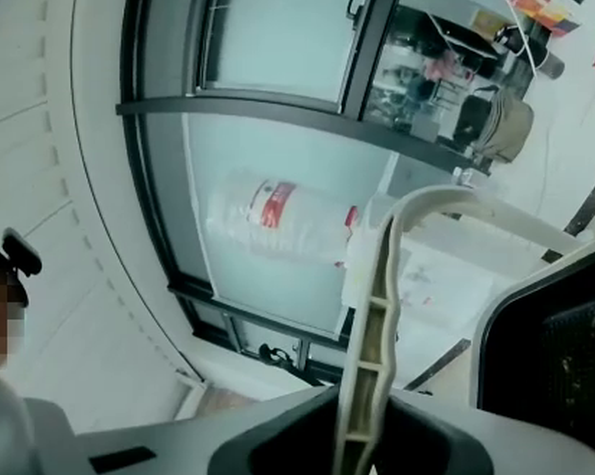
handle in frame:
true
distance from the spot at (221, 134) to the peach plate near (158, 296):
no peach plate in view
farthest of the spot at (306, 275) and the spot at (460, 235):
the spot at (306, 275)
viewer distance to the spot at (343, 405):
2.8 in
